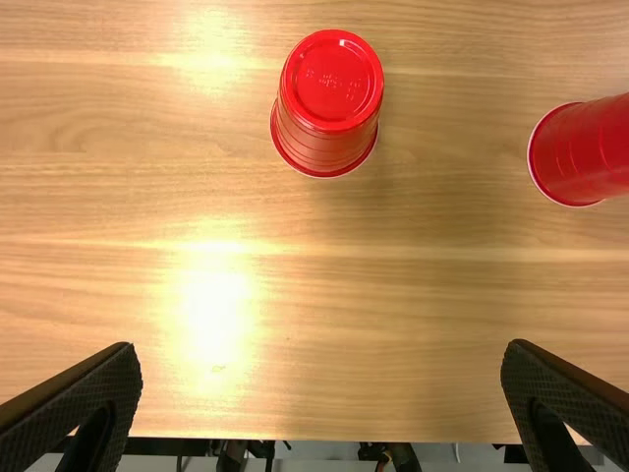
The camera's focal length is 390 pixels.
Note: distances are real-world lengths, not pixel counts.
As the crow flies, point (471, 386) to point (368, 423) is 4 inches.
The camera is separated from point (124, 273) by 14 inches.
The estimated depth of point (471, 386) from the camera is 14 inches.
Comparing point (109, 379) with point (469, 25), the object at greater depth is point (469, 25).
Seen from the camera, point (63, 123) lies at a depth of 13 inches.
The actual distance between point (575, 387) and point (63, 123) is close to 16 inches.
